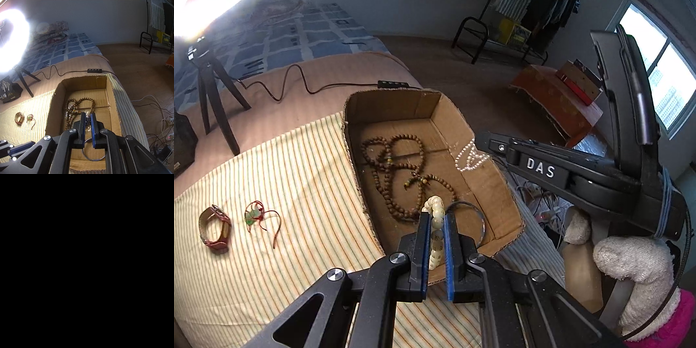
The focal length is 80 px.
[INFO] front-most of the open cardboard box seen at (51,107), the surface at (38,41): the open cardboard box seen at (51,107)
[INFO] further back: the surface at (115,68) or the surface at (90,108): the surface at (115,68)
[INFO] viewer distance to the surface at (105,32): 1341 mm
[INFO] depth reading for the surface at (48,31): 764 mm
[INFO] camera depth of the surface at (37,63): 649 mm
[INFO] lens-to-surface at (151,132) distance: 395 mm
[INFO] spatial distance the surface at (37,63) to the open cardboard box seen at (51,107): 626 mm
